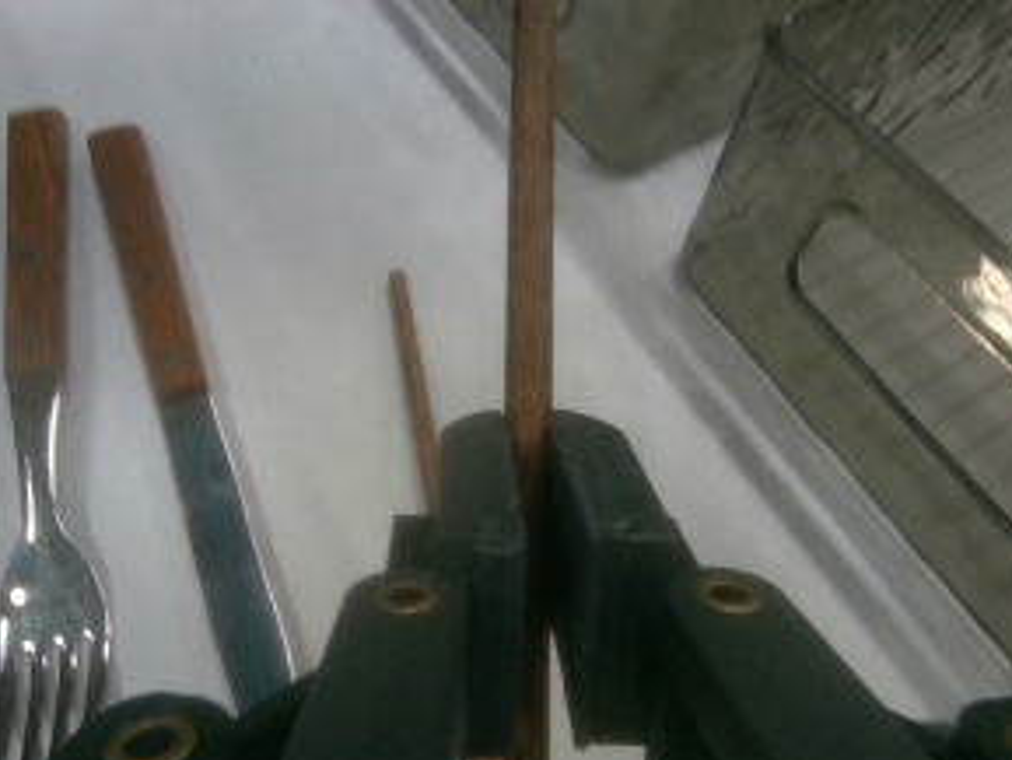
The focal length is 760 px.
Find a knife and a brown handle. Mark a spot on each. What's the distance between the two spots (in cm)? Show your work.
Knife: at (232, 586), depth ≈ 17.6 cm
Brown handle: at (117, 145), depth ≈ 22.8 cm
Offset across the image ≈ 13.1 cm
Depth offset = 22.8 - 17.6 = 5.2 cm
Total distance = √(offset across the image² + depth offset²) = √(13.1² + 5.2²) = 14.1 cm
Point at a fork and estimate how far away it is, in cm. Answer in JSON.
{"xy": [54, 604], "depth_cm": 17.4}
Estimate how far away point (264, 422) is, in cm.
19.9
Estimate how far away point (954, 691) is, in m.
0.175
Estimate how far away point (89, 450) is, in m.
0.193
